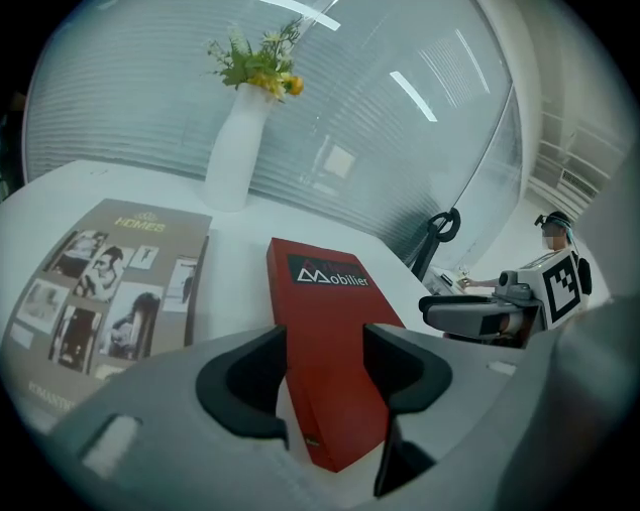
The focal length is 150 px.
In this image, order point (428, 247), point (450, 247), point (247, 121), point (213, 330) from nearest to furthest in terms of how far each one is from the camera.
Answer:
point (213, 330) → point (247, 121) → point (428, 247) → point (450, 247)

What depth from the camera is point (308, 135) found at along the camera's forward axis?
0.36 m

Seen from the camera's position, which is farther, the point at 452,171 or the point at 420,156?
the point at 452,171

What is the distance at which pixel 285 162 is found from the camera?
389 mm

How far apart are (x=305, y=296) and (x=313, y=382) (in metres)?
0.08

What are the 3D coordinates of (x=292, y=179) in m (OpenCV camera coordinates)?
(-0.084, -0.228, 0.426)

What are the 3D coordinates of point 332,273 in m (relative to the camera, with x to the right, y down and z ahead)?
(0.018, 0.026, 0.216)

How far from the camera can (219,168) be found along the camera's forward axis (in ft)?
0.72

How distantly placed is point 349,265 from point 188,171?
1.576 feet

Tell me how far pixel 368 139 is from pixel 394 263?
42.8 centimetres

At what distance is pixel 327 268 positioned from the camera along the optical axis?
219 millimetres

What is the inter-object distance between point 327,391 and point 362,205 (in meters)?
0.58

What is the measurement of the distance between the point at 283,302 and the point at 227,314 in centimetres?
6.0

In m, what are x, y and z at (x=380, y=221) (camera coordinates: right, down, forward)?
(0.269, -0.154, 0.646)

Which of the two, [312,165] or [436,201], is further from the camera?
[436,201]

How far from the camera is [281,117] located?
306 millimetres

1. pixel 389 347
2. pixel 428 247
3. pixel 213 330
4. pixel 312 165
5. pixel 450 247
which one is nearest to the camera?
pixel 389 347

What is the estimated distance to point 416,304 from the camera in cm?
34.8

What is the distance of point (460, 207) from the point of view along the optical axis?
2.518 feet

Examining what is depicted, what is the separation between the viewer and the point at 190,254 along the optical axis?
4.71 inches

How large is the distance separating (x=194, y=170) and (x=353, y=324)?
512mm

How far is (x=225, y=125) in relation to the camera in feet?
0.61

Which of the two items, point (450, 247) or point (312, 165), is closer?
point (312, 165)
